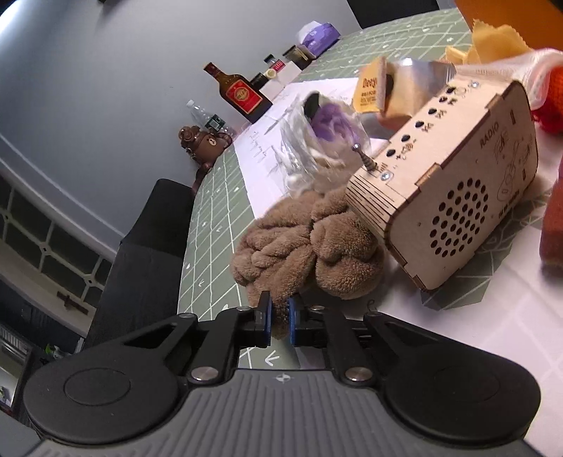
Which has the lower depth value, the spot at 364,78 or the spot at 484,284?
[1] the spot at 484,284
[2] the spot at 364,78
Answer: 1
Judging by depth only, is the spot at 81,161 nearer to the viewer than the brown fuzzy towel at 306,253?
[1] No
[2] Yes
Answer: 1
What distance is the spot at 252,285 from the camera at?
[1] 143.7 centimetres
[2] 18.0 centimetres
[3] 35.9 centimetres
[4] 71.9 centimetres
Answer: 2
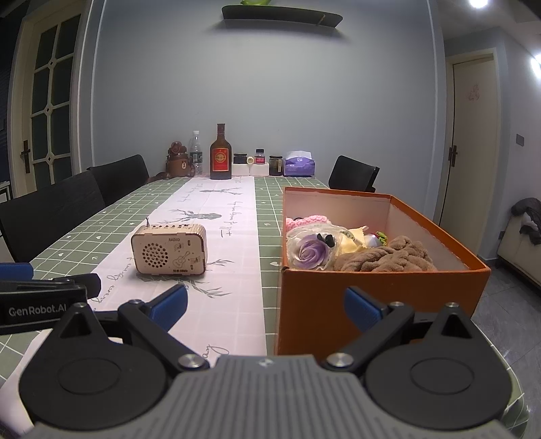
Which has the lower depth value, the spot at 246,42 or the brown plush towel at 385,258?
[1] the brown plush towel at 385,258
[2] the spot at 246,42
Answer: 1
Judging by depth only, is the wooden radio at 169,250 nearer to the viewer than the spot at 375,307?
[1] No
[2] Yes
Answer: 1
What distance is the spot at 204,325 from the camera at?
[1] 51.1 centimetres
[2] 169.3 centimetres
[3] 93.0 centimetres
[4] 28.1 centimetres
Answer: 4
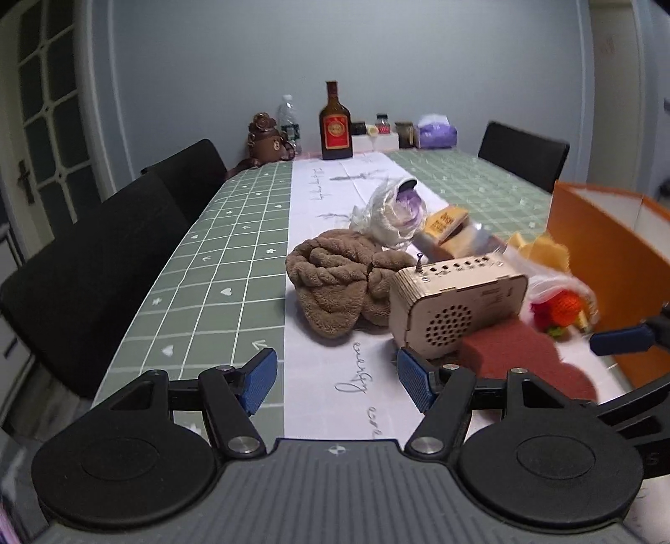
Which has the lower depth value, the spot at 209,141 or the spot at 77,367?
[1] the spot at 77,367
[2] the spot at 209,141
Answer: 1
Judging by depth only, is the brown knitted towel at 335,285 nearer to the viewer than the spot at 332,210?
[1] No
[2] Yes
Answer: 2
What distance is the spot at 374,401 from the camera at?
[1] 22.7 centimetres
[2] 41.9 centimetres
[3] 12.3 centimetres
Answer: 1
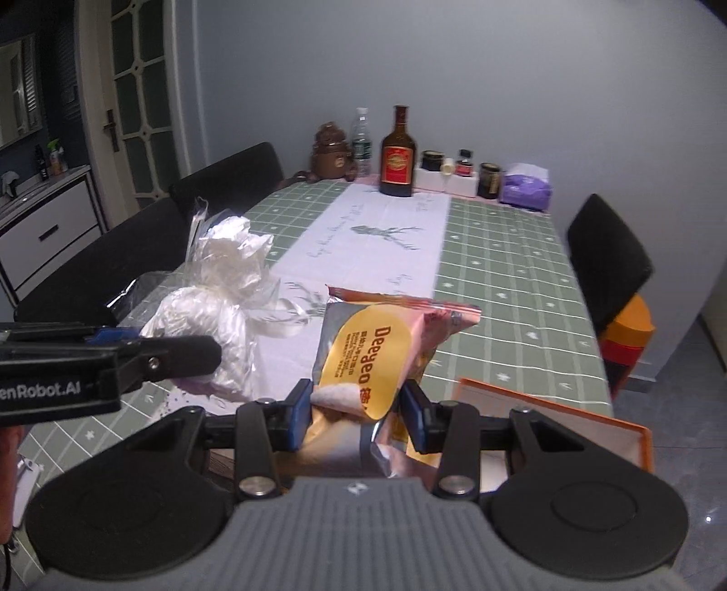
Which has the lower depth value, the purple tissue pack at 527,184 or the snack bag at 377,350?
[1] the purple tissue pack
[2] the snack bag
Answer: 2
Judging by depth only, is the spot at 166,192 nearer to the viewer than the brown bottle at 399,152?
[1] Yes
[2] No
Answer: 2
What distance is the spot at 625,378 from the camera at?
[1] 21.7 centimetres
[2] 43.4 centimetres
[3] 10.9 centimetres
[4] 86.8 centimetres
Answer: 4
